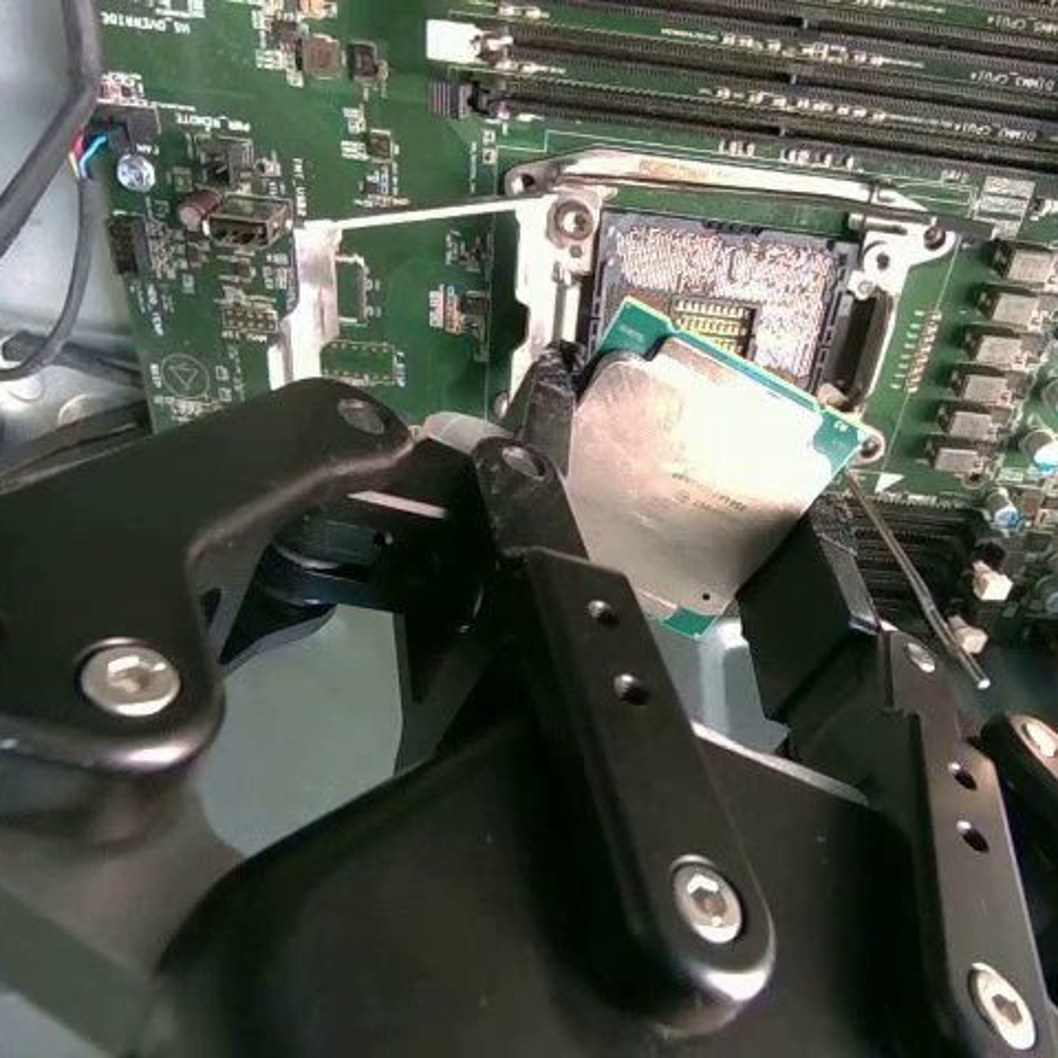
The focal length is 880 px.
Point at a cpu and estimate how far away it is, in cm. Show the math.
Position in the image: (706, 441)
Endpoints: (574, 417), (784, 535)
Size in pixels = √((784 − 574)² + (535 − 417)²) = 241 px
Real size ≈ 4.0 cm
Distance = focal length × real size / size in pixels = 880 × 4.0 / 241 = 14.6 cm
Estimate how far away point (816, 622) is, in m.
0.130
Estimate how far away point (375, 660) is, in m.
0.237
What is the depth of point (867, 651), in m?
0.121
